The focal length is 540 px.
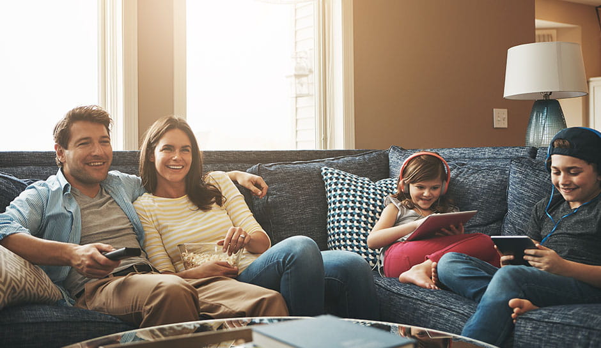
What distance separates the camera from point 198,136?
2840mm

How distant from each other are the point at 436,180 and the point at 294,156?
0.72 metres

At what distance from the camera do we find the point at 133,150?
2.40 metres

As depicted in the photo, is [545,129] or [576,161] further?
[545,129]

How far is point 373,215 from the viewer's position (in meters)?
2.20

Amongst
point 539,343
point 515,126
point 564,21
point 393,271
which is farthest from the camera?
point 564,21

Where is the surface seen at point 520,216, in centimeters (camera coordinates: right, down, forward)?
(81, 16, 200)

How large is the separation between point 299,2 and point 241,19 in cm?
91

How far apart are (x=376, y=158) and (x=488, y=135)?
1573mm

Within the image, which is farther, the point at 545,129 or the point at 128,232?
the point at 545,129

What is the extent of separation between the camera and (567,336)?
135 centimetres

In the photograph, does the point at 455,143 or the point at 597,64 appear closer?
the point at 455,143

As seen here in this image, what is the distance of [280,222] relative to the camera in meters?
2.22

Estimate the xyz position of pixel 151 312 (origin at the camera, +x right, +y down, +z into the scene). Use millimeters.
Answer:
(-390, 364, 1418)

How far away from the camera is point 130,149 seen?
2.52 m

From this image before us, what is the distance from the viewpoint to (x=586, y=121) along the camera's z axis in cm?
615

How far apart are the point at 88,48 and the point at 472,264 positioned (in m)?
1.96

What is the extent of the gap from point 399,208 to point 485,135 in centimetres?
192

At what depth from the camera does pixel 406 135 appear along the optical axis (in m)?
3.45

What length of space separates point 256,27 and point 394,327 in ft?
7.46

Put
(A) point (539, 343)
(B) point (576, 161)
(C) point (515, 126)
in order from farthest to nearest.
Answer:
(C) point (515, 126) > (B) point (576, 161) > (A) point (539, 343)

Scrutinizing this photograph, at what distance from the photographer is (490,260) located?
78.9 inches

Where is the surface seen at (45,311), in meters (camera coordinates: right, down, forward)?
(-0.65, 0.35, 1.38)
